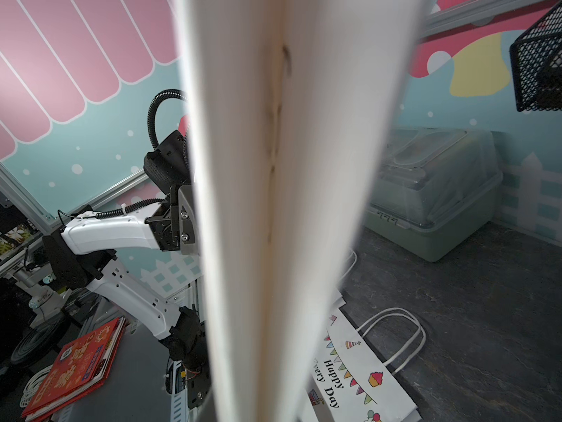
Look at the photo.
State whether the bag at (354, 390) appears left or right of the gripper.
Right
